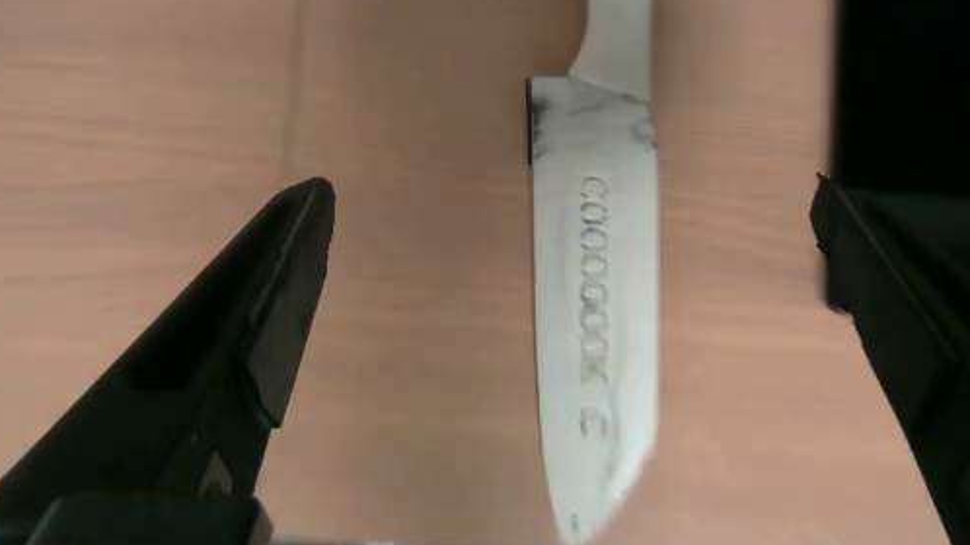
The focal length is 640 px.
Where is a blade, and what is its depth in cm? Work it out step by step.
Position in the image: (593, 139)
Endpoints: (592, 87), (604, 524)
Size in the image = sqrt((604 - 592)^2 + (524 - 87)^2) = 437 px
True size: about 15.7 cm
Distance = focal length * true size / size in the image = 640 * 15.7 / 437 = 23.0 cm
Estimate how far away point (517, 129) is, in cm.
24.8
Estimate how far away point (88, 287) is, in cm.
23.7
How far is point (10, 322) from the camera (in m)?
0.234
